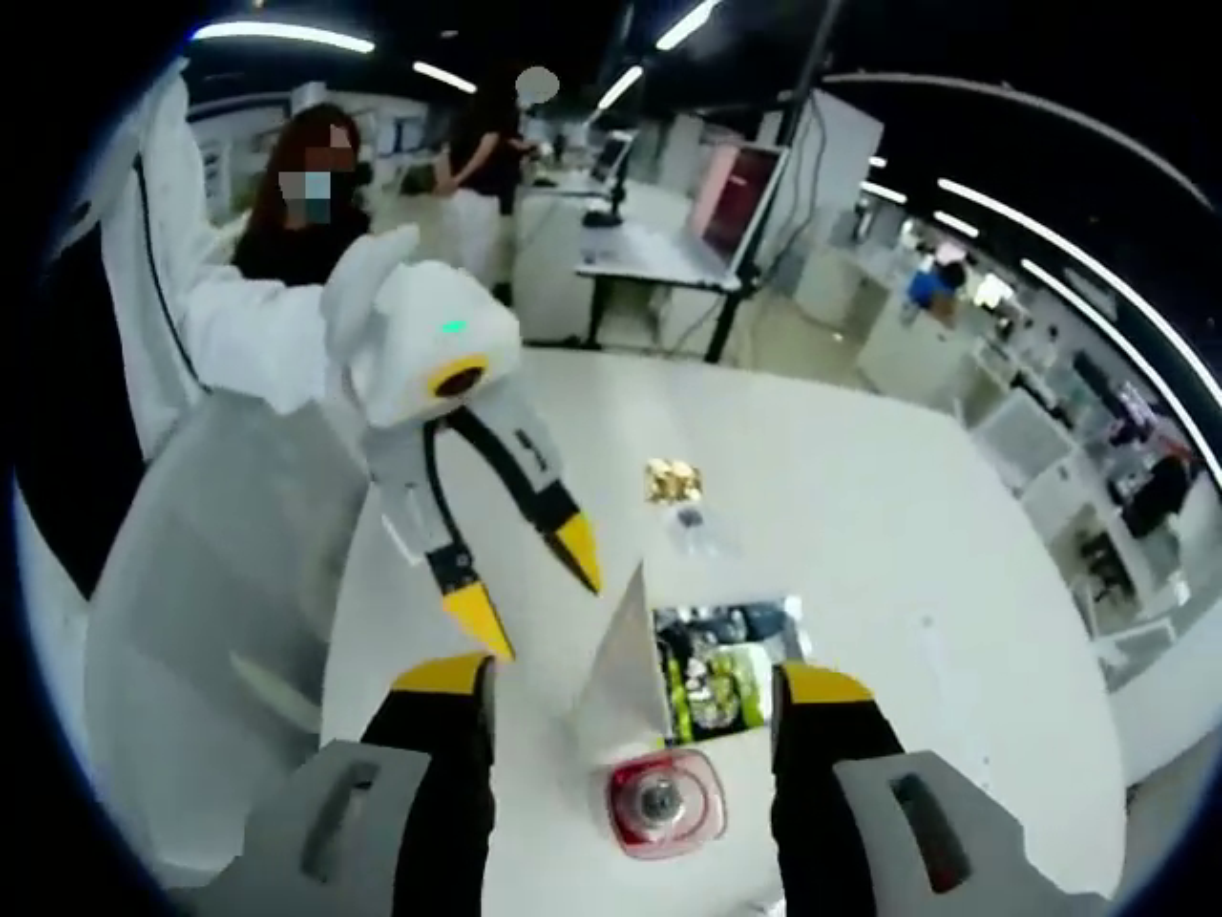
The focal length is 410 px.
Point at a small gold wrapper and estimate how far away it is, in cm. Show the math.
Location: (673, 482)
Edge pixels: (646, 481), (701, 481)
Size in pixels = 701 - 646 = 55 px
Actual size ≈ 6.3 cm
Distance = focal length * actual size / size in pixels = 410 * 6.3 / 55 = 47.0 cm
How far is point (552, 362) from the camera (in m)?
0.562
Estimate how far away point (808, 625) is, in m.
0.343
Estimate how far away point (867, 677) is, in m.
0.309
